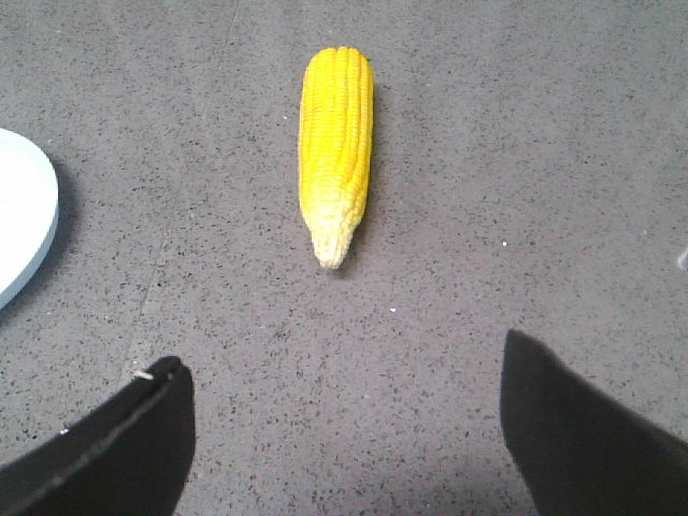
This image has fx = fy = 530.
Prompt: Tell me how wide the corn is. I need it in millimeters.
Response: Approx. 47 mm.

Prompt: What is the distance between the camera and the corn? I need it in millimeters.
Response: Approx. 330 mm.

